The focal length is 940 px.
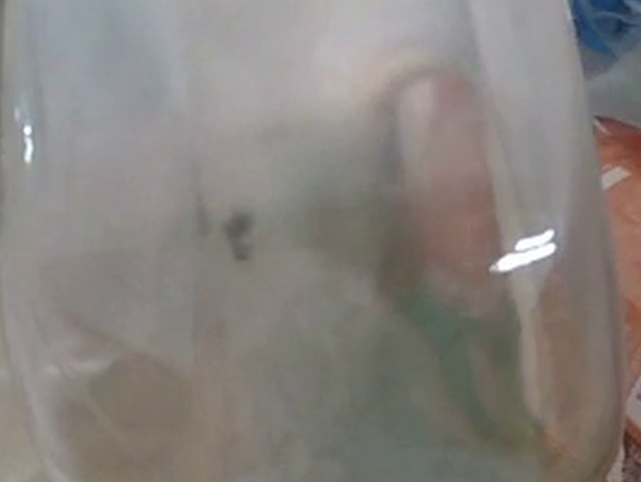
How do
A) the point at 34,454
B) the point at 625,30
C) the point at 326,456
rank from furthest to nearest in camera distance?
the point at 625,30 > the point at 34,454 > the point at 326,456

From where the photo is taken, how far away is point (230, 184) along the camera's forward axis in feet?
0.284

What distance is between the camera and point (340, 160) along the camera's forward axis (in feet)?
0.280

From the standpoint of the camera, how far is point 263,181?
8.6 centimetres

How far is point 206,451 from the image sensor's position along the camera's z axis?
3.28 inches

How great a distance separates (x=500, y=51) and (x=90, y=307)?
0.150 feet

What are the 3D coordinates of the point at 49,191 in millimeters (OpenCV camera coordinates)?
(-26, -5, 95)

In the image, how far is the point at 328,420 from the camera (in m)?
0.082

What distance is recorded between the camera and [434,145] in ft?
0.283

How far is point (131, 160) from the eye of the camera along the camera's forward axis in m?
0.091

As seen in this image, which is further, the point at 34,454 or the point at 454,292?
the point at 34,454

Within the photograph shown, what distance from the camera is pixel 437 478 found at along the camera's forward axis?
0.262 feet

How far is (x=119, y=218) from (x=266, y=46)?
2.1cm

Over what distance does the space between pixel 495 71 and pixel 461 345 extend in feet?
0.087

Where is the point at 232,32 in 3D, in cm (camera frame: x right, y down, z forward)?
(-0.8, -1.9, 9.0)

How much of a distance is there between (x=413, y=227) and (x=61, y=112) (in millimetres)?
37
